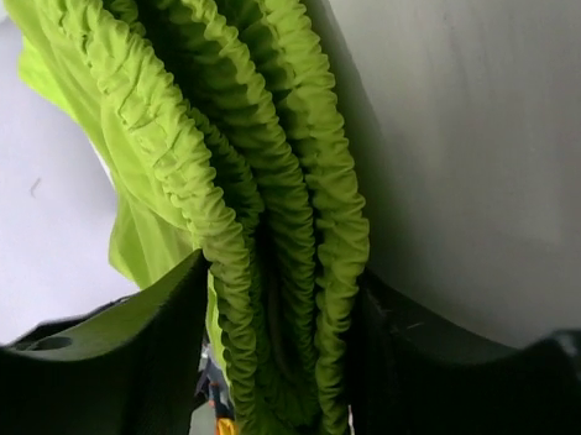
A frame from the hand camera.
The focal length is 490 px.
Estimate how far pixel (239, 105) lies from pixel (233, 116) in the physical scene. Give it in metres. 0.004
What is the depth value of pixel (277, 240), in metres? 0.127
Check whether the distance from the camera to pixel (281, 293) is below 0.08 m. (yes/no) No.
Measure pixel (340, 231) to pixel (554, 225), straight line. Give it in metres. 0.048
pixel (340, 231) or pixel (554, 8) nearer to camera pixel (554, 8)
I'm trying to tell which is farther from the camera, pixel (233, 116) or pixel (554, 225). pixel (233, 116)
